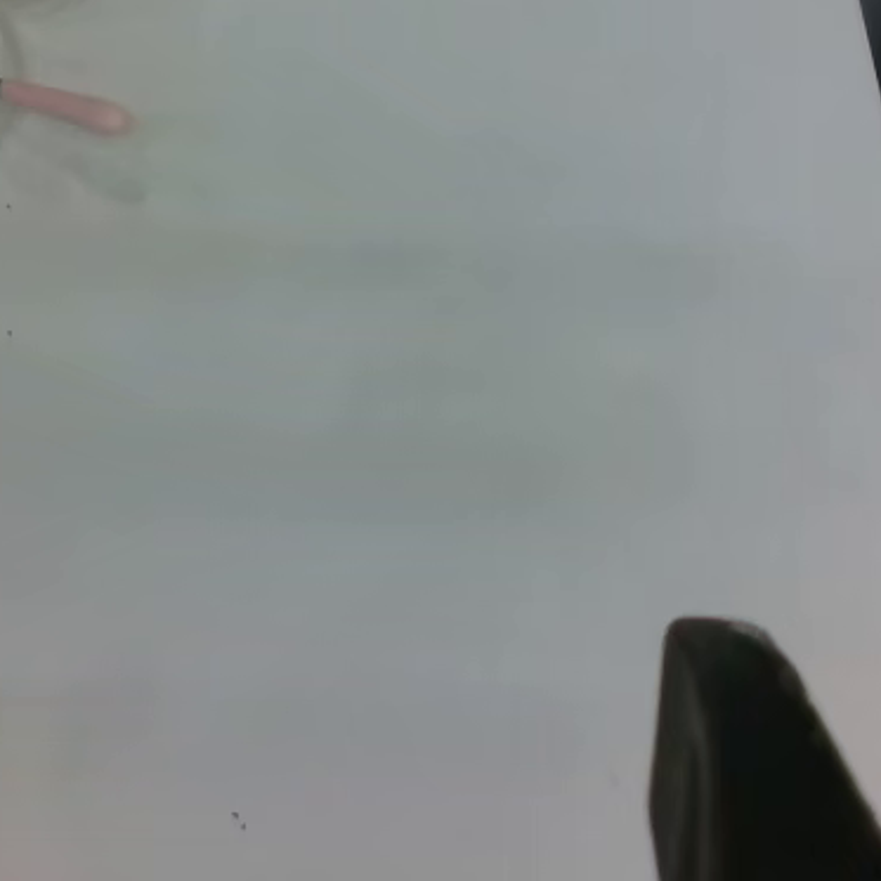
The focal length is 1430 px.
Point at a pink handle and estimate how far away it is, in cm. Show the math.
Location: (98, 114)
Endpoints: (1, 91), (129, 123)
Apparent size = √((129 − 1)² + (123 − 91)²) = 132 px
Real size ≈ 5.1 cm
Depth = focal length × real size / apparent size = 1430 × 5.1 / 132 = 55.2 cm
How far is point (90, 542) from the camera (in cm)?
47.7
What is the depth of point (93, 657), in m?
0.46
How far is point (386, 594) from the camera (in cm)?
47.2
